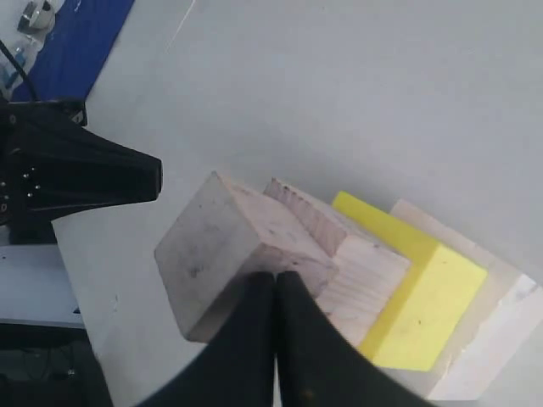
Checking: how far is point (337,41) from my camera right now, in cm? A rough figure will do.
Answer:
47 centimetres.
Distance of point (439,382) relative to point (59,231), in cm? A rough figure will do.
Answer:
77 centimetres.
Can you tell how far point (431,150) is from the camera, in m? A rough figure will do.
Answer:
0.35 metres.
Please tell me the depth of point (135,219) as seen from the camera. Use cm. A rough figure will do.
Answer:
63 centimetres.
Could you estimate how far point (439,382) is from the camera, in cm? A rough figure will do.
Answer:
21 centimetres.
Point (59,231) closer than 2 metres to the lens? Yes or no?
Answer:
Yes.
